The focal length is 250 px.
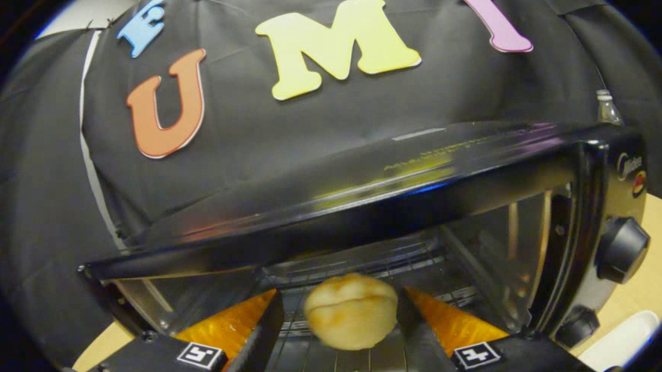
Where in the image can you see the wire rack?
(312, 364)

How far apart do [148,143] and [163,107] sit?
0.12 metres

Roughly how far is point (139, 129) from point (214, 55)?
340 millimetres

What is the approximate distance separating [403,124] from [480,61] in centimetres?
29.5

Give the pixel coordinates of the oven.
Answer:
[426,179]

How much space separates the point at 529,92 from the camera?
1.403 ft

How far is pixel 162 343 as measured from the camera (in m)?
0.06

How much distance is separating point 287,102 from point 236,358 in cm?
52.8

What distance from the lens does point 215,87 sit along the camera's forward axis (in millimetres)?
516

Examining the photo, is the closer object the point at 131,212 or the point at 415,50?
the point at 415,50

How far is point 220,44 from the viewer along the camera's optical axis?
500 mm

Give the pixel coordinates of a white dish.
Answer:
(622, 342)

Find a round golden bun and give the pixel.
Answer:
[350,311]

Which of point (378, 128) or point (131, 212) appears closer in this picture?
point (378, 128)

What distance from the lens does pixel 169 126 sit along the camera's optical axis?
0.54m

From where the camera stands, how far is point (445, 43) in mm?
447

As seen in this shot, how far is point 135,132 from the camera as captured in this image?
557mm

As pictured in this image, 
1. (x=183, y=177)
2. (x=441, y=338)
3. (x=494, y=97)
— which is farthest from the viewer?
(x=183, y=177)

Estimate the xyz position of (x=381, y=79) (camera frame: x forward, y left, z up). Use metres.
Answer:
(0.483, -0.108, 0.266)

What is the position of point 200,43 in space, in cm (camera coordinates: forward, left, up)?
(50.3, 37.2, 46.6)

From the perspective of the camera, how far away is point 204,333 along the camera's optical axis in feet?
0.27
